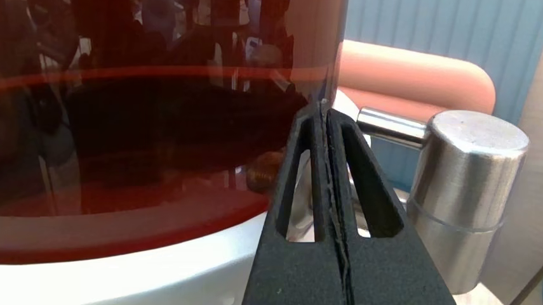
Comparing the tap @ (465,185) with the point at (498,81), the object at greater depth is the point at (498,81).
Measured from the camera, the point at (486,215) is 11 centimeters away.
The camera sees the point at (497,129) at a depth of 11 centimeters.
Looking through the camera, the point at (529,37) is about 90 centimeters away.
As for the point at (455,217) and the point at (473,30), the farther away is the point at (473,30).
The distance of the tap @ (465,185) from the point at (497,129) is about 2 centimeters.
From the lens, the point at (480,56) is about 96 centimeters away.
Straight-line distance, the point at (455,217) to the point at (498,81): 102 centimeters.
